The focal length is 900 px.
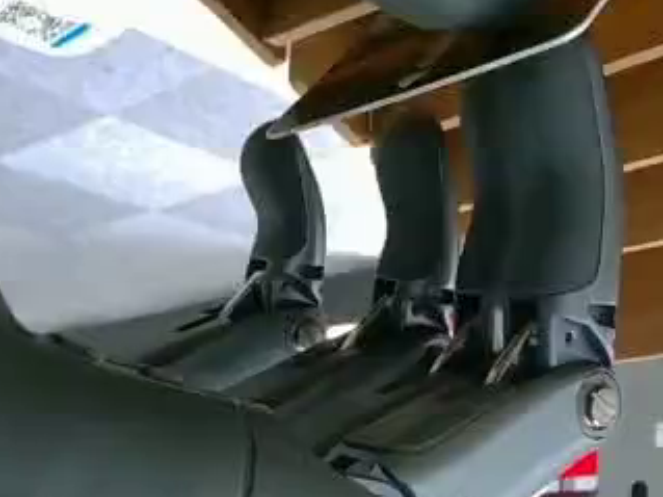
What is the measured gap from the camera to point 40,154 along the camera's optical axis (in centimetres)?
257.8

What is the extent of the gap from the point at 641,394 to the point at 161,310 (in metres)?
3.38

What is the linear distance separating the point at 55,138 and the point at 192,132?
14.16 inches

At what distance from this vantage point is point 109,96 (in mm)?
2227

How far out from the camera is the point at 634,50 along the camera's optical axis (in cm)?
14.8

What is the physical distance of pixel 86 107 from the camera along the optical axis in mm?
2285

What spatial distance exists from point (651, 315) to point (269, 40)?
4.54 inches

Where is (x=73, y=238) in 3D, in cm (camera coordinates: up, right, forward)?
(3.8, -83.1, 326.7)

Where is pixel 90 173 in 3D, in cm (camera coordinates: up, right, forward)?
(21.0, -64.1, 268.2)

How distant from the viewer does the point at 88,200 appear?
9.528ft

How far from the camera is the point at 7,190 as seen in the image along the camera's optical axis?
2.86 m

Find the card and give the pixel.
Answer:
[483,44]

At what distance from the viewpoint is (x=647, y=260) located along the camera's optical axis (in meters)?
0.22

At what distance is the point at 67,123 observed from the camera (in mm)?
2394

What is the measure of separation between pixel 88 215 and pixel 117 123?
71.0 centimetres
